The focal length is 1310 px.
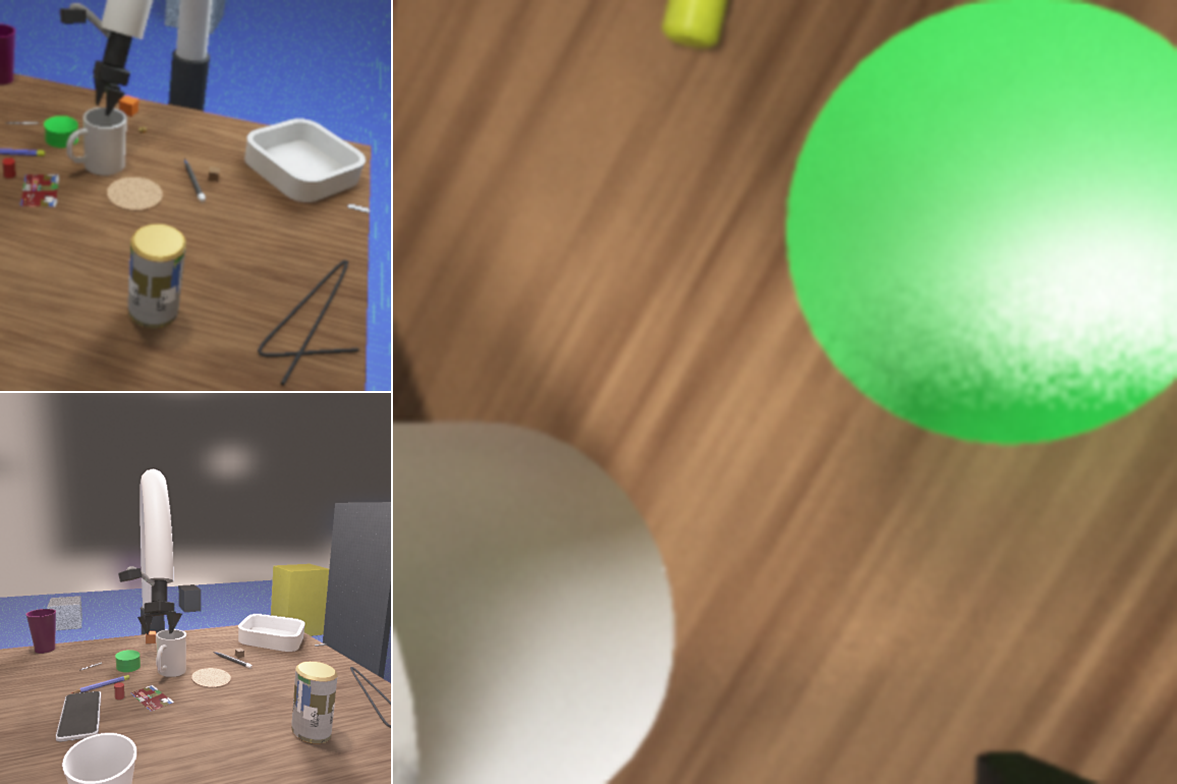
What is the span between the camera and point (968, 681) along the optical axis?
209mm

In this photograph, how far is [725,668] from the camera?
0.713 ft

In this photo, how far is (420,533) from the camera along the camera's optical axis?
0.15 meters

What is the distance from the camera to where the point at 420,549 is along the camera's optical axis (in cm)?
14.5

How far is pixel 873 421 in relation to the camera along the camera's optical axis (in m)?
0.21

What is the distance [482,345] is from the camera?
227mm

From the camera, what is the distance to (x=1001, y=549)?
0.21 m

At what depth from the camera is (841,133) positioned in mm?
183

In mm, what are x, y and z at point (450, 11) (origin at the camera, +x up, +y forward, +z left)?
(68, 230, 60)

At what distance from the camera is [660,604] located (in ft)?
0.70
